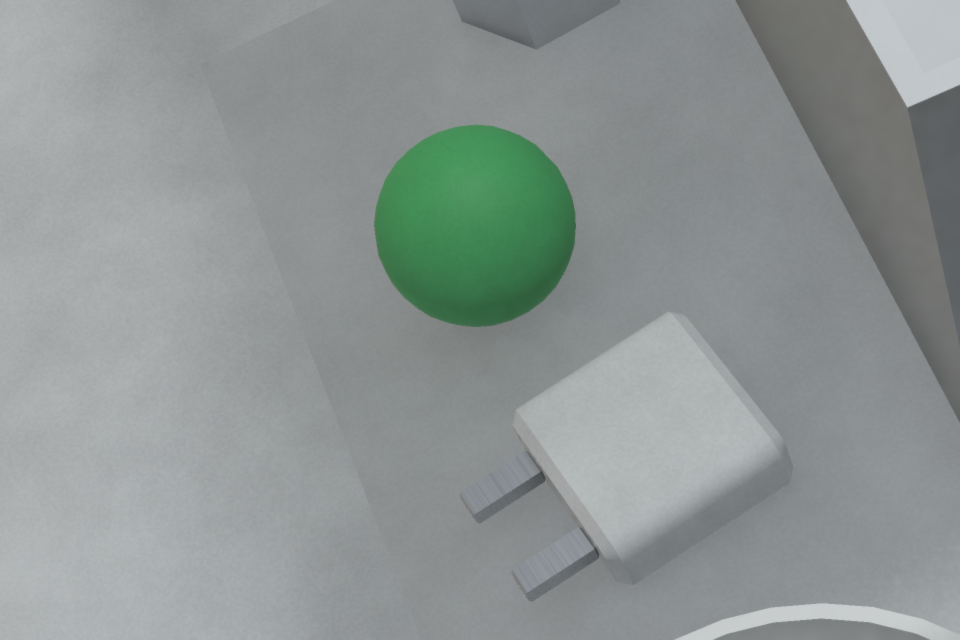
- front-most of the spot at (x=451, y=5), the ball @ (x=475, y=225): The ball @ (x=475, y=225)
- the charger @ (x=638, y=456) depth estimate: 48.6 cm
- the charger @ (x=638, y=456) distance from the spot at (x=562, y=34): 12.8 cm
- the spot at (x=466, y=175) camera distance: 50.4 cm
